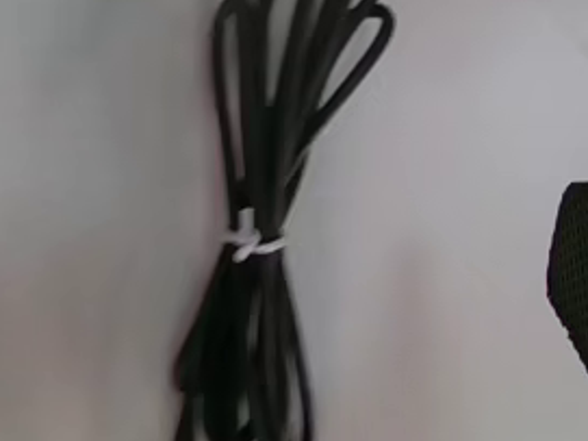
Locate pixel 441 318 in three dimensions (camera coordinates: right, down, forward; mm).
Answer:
(34, 22, 227)

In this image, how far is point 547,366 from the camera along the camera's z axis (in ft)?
0.777

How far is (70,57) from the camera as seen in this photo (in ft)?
0.638

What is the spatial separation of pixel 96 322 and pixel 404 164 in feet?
0.258

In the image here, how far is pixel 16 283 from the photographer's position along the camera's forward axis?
0.637 ft

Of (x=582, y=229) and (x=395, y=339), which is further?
(x=395, y=339)

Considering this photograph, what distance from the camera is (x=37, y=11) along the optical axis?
0.628 feet

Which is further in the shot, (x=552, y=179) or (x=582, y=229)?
(x=552, y=179)

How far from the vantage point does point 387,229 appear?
22.1cm

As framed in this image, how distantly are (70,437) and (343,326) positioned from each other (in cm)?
6.5

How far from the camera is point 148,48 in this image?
0.656ft

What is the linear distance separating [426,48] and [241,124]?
51 mm

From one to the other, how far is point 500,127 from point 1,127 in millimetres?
116

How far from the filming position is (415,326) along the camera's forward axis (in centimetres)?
22.5

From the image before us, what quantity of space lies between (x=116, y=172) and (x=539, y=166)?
0.102 metres

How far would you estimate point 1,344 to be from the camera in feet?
0.636

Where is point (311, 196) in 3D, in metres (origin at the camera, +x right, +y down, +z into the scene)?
(0.003, -0.006, 0.214)

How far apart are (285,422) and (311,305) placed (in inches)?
1.04

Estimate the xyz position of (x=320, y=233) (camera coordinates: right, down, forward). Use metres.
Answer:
(0.005, 0.003, 0.215)

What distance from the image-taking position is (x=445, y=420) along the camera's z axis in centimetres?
22.9
